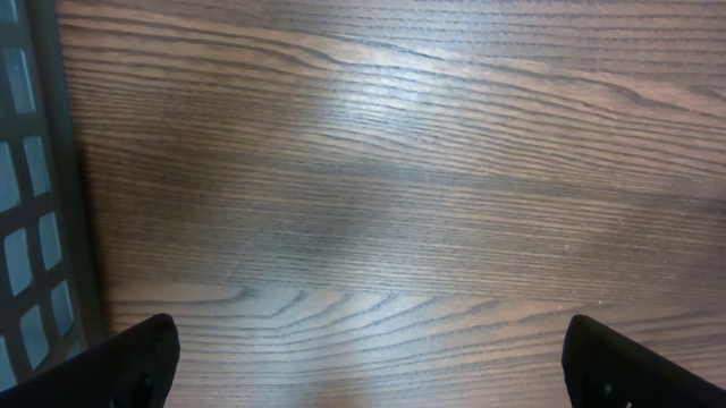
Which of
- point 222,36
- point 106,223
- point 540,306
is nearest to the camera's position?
point 222,36

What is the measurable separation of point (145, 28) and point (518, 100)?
22.3 centimetres

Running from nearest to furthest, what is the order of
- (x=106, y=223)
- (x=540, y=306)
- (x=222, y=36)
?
1. (x=222, y=36)
2. (x=106, y=223)
3. (x=540, y=306)

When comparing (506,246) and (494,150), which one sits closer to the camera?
(494,150)

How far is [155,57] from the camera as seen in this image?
20.6 centimetres

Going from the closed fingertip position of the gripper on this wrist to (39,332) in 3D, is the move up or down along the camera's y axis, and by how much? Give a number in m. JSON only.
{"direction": "down", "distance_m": 0.031}

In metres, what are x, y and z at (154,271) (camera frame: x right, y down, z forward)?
(-0.140, 0.044, 0.243)

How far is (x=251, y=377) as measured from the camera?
274mm

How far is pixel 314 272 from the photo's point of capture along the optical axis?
25.4 centimetres

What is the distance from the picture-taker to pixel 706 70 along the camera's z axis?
0.784 ft

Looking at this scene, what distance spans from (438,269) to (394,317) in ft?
0.161

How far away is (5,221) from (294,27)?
170 millimetres

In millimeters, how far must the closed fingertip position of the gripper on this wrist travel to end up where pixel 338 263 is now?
160

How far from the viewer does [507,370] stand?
0.295 m

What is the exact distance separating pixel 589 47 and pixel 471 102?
81 mm

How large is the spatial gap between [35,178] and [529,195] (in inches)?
11.35

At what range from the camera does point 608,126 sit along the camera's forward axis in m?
0.243

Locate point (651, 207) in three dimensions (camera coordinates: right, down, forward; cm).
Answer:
(20.8, 0.2, 26.5)

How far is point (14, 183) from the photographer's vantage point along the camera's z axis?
0.564 ft

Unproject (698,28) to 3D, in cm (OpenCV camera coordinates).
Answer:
(21.0, -11.1, 23.1)

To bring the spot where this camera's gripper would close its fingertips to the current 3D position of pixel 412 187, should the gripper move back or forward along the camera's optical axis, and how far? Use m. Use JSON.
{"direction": "forward", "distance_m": 0.147}

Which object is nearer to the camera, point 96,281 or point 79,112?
point 79,112

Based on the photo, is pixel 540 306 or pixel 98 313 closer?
pixel 98 313

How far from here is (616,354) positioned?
0.073 metres

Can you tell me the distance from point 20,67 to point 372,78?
0.579 ft

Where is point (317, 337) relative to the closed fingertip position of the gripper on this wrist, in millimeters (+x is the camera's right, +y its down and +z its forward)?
(-34, 63, 174)

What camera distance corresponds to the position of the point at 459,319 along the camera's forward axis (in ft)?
0.907
